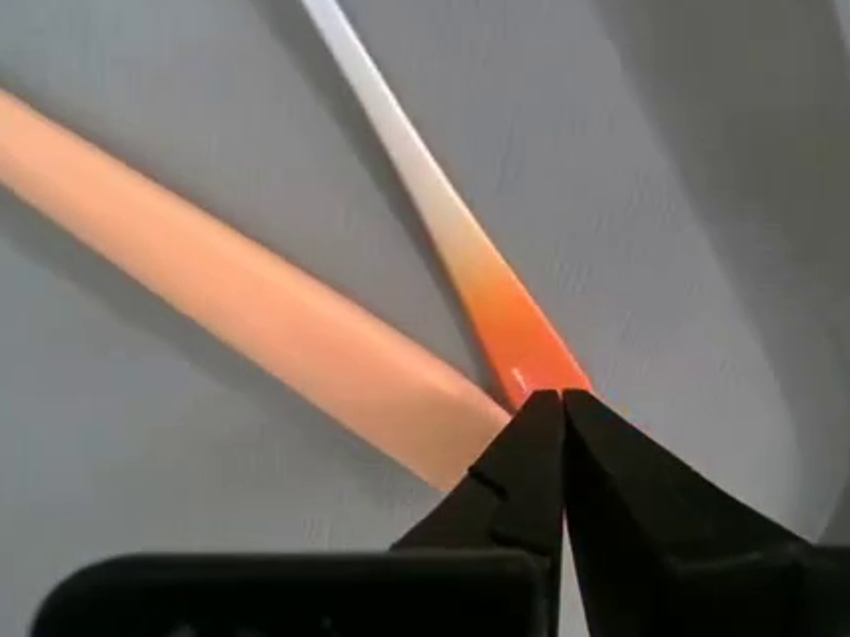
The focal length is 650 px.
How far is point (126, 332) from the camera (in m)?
0.10
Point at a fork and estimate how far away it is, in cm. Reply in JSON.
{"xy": [196, 262], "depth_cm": 9.4}
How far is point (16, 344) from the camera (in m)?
0.10
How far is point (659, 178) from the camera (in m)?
0.10
